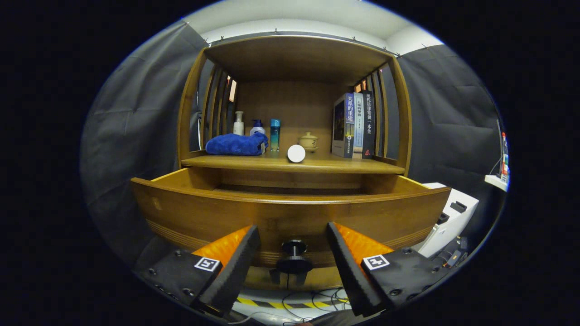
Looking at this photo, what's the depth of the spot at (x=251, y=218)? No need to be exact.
14 centimeters.
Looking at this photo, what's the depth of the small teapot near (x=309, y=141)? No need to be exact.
55 centimeters.
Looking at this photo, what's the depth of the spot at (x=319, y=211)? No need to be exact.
14 centimeters.
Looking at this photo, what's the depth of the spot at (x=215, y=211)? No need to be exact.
14 centimeters.
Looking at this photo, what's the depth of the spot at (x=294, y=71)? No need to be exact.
49 centimeters.
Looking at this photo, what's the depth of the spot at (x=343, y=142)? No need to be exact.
47 centimeters.
